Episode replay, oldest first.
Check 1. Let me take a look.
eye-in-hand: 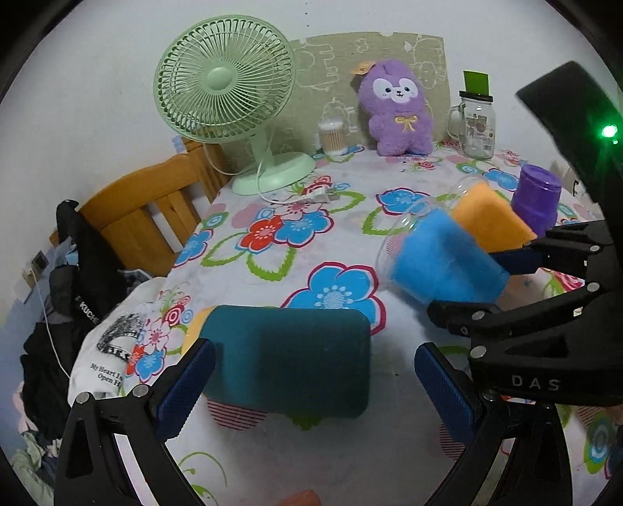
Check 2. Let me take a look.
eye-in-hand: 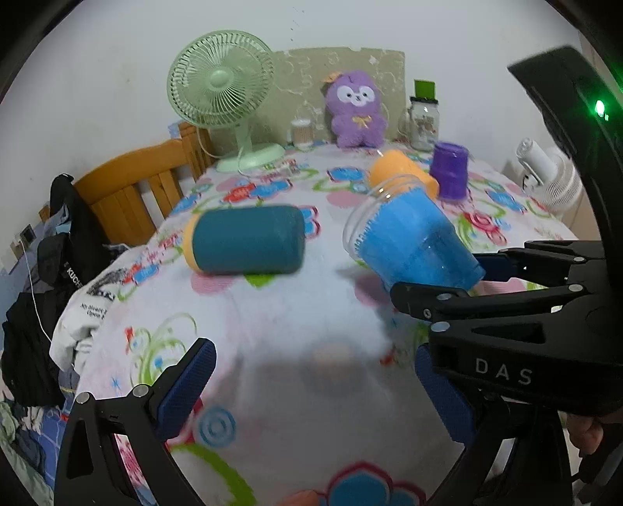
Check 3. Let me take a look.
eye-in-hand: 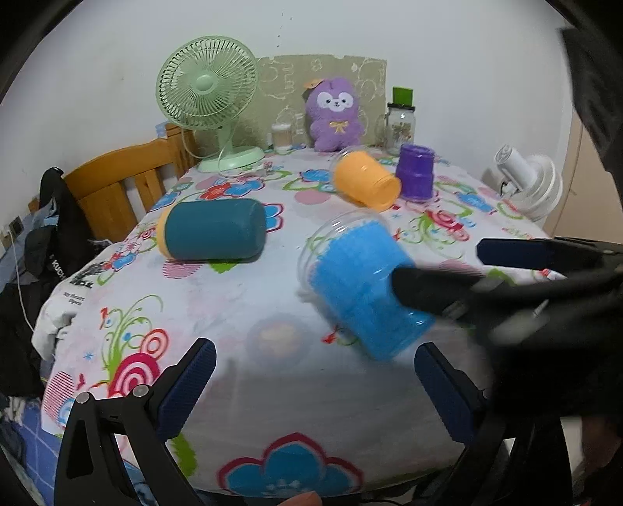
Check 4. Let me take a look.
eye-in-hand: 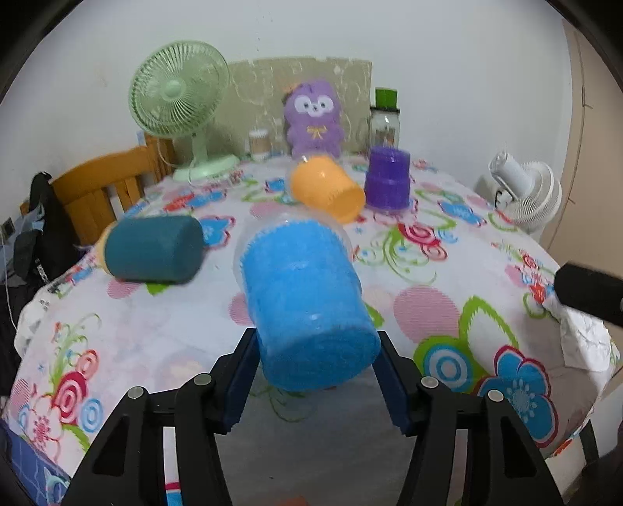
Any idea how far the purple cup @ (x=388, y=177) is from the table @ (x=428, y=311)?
I get 0.178 meters.

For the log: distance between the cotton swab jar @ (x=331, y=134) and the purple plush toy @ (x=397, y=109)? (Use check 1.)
I'd say 0.151 meters.

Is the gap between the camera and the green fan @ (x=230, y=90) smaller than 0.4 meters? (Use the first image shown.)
yep

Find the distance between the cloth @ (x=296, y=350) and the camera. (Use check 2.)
The depth is 0.163 meters.

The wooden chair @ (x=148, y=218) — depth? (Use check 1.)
Looks like 0.582 meters.

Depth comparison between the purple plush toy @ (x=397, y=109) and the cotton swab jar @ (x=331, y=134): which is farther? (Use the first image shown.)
The cotton swab jar is the more distant one.

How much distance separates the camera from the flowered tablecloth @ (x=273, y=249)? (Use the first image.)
It's about 0.269 meters away.

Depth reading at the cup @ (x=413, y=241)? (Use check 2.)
It's about 0.132 meters away.

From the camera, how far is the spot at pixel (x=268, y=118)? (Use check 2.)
About 0.549 meters.

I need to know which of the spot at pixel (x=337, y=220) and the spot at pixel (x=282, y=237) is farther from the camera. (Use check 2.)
The spot at pixel (x=337, y=220), by depth.

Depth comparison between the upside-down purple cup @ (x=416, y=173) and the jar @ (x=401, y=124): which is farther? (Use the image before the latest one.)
It's the jar.

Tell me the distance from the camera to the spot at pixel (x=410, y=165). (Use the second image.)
I'd say 0.256 meters.

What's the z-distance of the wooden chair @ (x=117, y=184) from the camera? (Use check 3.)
Close to 0.558 meters.

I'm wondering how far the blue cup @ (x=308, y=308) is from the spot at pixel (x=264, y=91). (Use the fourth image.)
Roughly 0.642 meters in a straight line.

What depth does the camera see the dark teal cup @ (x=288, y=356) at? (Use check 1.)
0.113 meters, roughly.

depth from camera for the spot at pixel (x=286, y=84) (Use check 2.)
0.485 meters or so.

